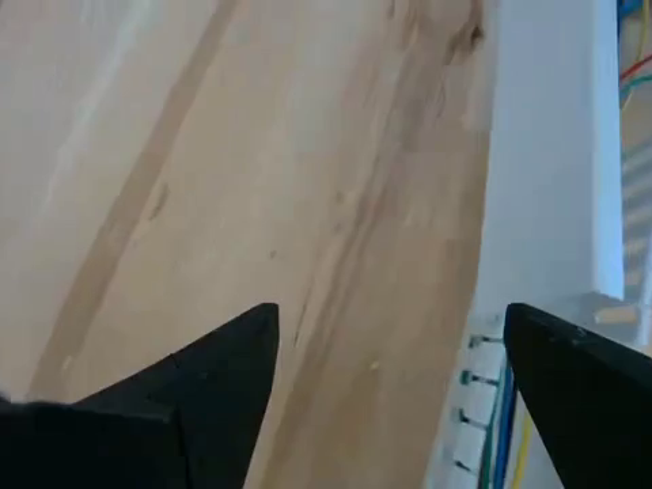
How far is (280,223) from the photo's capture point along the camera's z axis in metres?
0.216

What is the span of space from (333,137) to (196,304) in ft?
0.352

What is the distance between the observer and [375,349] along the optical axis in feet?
0.662

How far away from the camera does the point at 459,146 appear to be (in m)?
0.228

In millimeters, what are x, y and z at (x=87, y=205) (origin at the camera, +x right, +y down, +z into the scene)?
(-116, -19, 217)

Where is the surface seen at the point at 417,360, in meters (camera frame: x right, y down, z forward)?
(0.042, 0.054, 0.201)

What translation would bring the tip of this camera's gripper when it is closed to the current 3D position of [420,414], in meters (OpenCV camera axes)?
(0.029, 0.056, 0.086)

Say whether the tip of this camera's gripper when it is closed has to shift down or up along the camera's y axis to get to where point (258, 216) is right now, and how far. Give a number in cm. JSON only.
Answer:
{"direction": "up", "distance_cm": 3.4}

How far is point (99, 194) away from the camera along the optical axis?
21.9 centimetres

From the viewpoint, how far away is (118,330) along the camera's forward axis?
202 millimetres

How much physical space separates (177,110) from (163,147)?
22 mm

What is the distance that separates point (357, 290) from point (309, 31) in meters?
0.145

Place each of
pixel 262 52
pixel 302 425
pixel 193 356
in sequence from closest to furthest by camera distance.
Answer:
pixel 193 356, pixel 302 425, pixel 262 52

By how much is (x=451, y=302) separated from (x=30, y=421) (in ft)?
0.631

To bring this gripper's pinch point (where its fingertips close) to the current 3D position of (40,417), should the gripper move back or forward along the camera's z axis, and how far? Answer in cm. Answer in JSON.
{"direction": "back", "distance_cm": 7.2}

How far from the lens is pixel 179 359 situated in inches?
2.95

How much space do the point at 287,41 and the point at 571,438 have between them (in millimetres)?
232

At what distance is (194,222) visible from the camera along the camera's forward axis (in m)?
0.216

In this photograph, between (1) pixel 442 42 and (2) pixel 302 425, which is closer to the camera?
(2) pixel 302 425

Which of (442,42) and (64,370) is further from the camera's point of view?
(442,42)

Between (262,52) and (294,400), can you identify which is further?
(262,52)

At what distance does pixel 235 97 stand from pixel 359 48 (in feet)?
0.238

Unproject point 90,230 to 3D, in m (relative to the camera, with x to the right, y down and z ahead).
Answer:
(-0.113, -0.007, 0.214)

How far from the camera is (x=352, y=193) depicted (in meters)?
0.221

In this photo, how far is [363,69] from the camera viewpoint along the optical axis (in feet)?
0.781

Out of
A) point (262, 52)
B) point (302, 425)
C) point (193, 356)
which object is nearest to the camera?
point (193, 356)

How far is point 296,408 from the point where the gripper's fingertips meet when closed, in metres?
0.105
